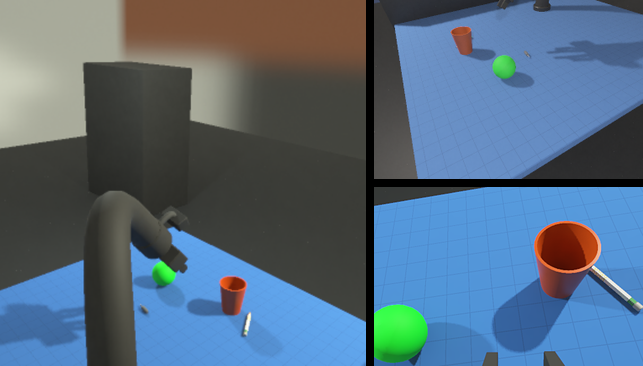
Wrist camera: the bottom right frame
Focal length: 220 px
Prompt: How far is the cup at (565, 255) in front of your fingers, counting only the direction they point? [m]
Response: Something like 0.179 m.

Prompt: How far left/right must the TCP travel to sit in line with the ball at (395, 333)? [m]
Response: I'd say 0.120 m left.

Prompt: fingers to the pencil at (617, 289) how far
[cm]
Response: It's 21.3 cm.

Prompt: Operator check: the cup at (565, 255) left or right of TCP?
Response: right

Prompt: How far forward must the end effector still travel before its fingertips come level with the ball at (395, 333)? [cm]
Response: Around 10.6 cm forward.

